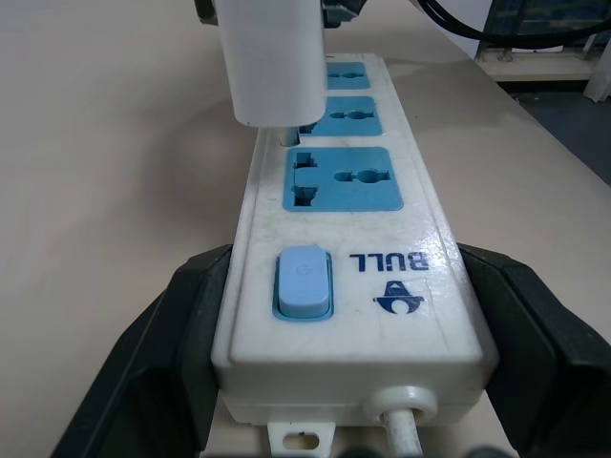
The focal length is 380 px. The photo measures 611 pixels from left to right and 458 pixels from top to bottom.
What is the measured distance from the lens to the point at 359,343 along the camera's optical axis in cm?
7.3

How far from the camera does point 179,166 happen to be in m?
0.172

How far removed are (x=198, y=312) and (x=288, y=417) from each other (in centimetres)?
3.6

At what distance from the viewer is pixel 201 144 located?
186mm

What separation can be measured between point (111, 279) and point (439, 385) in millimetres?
106

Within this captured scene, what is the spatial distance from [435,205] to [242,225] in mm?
53

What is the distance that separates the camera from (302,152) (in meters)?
0.125

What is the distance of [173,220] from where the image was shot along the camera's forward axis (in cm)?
14.5

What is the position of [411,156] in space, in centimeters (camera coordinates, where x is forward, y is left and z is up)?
(12.2, -3.4, 2.4)

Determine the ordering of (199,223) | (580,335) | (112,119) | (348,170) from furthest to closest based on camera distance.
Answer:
(112,119)
(199,223)
(348,170)
(580,335)

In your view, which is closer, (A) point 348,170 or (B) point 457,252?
(B) point 457,252

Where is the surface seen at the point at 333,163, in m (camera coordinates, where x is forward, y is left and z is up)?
(0.118, -0.009, 0.021)

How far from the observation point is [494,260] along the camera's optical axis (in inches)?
3.18

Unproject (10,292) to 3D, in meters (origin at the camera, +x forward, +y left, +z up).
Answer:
(0.123, 0.098, -0.020)

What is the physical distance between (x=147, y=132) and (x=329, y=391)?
0.554 feet

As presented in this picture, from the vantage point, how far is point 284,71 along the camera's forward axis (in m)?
0.083

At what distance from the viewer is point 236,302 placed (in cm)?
8.1

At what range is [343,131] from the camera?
0.440 ft

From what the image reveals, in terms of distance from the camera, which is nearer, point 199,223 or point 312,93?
point 312,93

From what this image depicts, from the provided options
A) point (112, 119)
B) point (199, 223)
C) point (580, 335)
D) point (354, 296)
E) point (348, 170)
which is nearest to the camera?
point (580, 335)

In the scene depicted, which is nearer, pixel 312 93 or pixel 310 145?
pixel 312 93

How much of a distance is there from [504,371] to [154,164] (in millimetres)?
159

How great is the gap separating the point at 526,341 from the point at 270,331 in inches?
1.83
